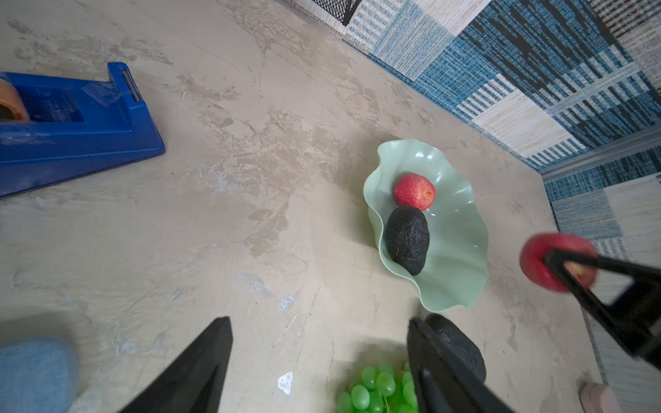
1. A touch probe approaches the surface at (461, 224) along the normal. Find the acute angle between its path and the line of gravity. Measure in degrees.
~58 degrees
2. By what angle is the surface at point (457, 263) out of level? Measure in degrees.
~60 degrees
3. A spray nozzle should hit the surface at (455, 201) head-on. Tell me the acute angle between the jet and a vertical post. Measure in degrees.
~58 degrees
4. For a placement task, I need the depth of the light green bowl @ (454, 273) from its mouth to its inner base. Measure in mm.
~59 millimetres
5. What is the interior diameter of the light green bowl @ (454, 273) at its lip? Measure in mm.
~211 millimetres
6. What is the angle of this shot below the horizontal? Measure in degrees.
~55 degrees
